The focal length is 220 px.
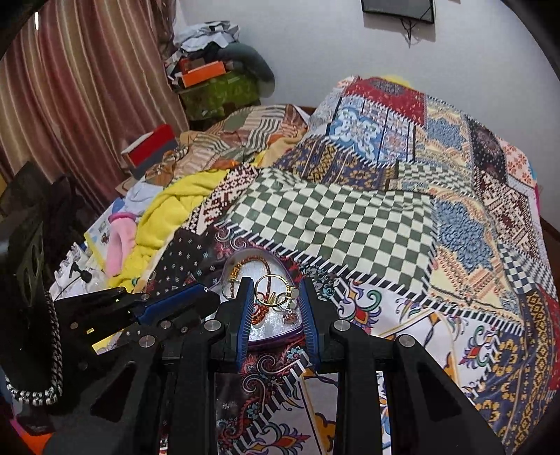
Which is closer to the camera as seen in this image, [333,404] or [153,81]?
[333,404]

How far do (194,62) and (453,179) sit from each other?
149.6cm

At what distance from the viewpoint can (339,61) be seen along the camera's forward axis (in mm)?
984

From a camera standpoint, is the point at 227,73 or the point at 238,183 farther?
the point at 227,73

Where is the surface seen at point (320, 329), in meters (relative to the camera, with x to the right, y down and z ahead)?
(0.018, 0.037, 0.076)

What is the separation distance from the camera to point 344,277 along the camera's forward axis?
19.9 centimetres

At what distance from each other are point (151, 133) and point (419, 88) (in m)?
1.50

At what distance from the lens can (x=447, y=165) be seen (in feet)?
1.12

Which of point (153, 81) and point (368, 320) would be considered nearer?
point (368, 320)

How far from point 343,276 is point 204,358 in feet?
0.55

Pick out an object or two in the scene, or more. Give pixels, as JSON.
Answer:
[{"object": "beaded necklace", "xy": [235, 272]}, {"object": "large gold ring", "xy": [272, 285]}]

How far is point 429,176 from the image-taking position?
324 millimetres

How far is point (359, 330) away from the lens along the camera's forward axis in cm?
7.2

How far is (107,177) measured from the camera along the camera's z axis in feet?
3.89

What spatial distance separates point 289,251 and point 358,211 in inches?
3.75

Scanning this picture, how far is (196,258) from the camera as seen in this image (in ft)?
0.82

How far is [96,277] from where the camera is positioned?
371 mm

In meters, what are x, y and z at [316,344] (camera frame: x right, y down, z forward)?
(0.016, 0.042, 0.071)
